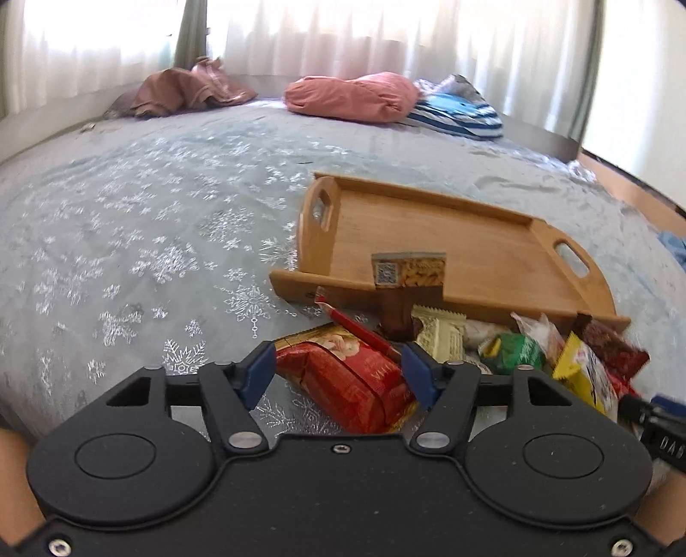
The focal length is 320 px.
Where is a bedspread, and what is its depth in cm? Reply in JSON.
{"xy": [142, 239], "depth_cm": 28.3}
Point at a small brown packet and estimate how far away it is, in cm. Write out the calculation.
Location: (407, 279)
Edge pixels: (378, 296), (441, 296)
Apparent span = 441 − 378 = 63 px
Real span ≈ 4.6 cm
Depth = focal length × real span ÷ apparent span = 320 × 4.6 ÷ 63 = 23.4 cm
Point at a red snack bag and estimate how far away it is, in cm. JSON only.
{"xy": [347, 377], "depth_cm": 15.4}
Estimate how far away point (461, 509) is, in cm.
4.0
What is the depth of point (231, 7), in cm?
125.7
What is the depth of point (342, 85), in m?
1.058
